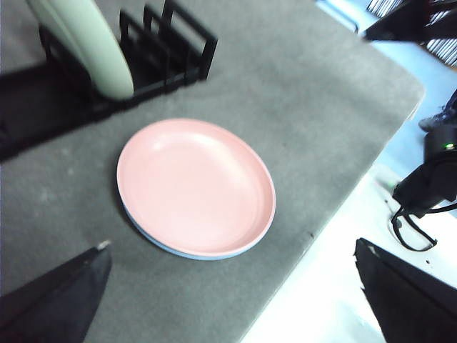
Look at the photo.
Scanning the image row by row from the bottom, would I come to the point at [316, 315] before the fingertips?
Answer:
Yes.
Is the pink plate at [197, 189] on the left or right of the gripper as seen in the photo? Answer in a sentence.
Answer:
That's left.
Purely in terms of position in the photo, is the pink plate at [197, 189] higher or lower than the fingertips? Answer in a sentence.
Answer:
The pink plate at [197, 189] is higher in the photo.
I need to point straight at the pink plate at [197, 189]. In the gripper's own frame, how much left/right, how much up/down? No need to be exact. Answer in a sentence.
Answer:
Move the gripper 5 cm left and 10 cm down.
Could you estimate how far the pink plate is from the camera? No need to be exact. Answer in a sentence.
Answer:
It's about 43 cm away.
